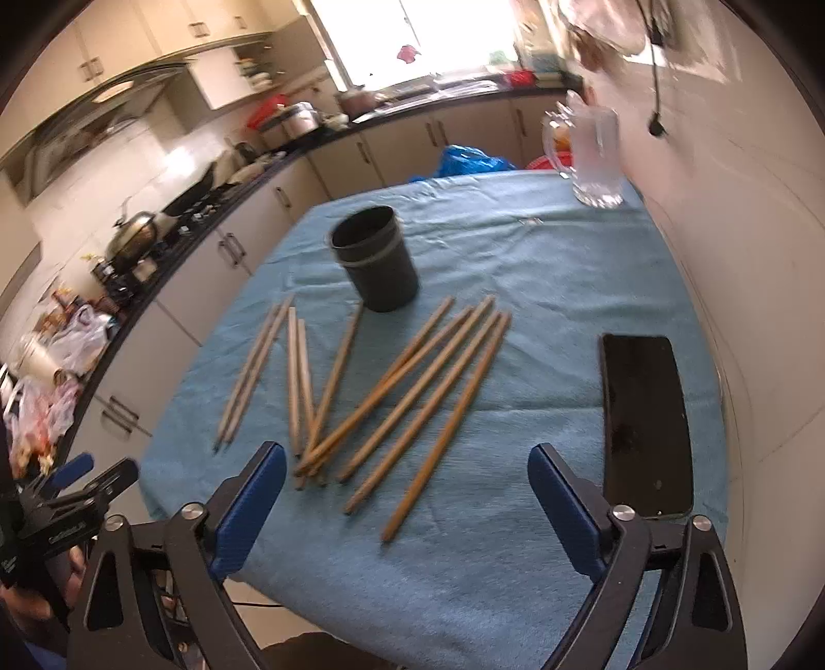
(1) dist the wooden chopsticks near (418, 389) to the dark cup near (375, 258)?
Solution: They're about 13.7 cm apart.
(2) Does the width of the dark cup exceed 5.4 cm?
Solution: Yep
